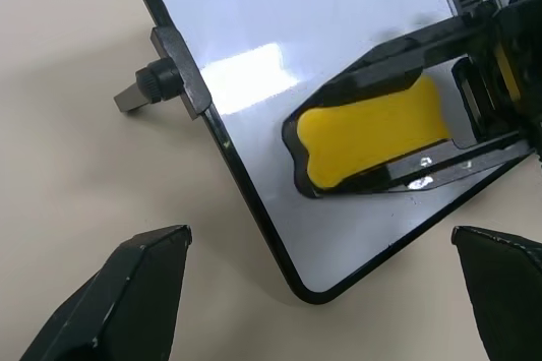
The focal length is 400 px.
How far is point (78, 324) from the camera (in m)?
0.061
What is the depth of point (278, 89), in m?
0.139
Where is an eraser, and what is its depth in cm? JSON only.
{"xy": [374, 147], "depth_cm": 13.9}
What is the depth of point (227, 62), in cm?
13.3
